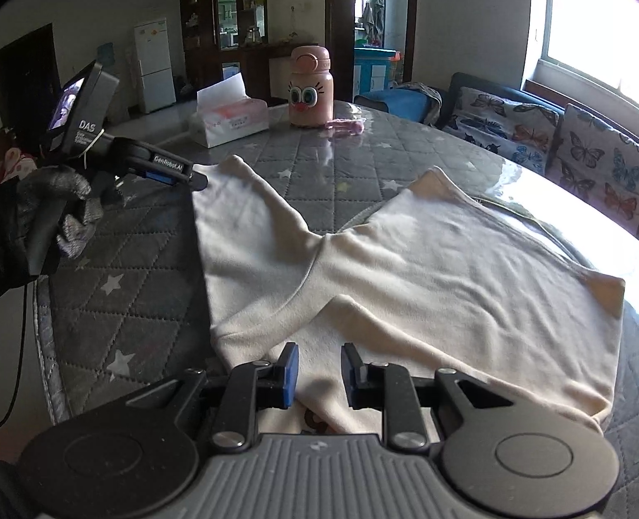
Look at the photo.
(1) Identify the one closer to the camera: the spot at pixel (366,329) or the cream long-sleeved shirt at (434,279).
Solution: the spot at pixel (366,329)
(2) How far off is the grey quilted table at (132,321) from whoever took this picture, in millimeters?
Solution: 205 millimeters
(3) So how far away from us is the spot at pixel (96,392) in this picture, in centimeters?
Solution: 16 centimeters
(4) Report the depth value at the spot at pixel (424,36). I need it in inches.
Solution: 63 inches
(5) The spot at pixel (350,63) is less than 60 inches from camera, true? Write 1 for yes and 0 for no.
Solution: 0
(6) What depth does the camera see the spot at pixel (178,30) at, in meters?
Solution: 3.27 meters
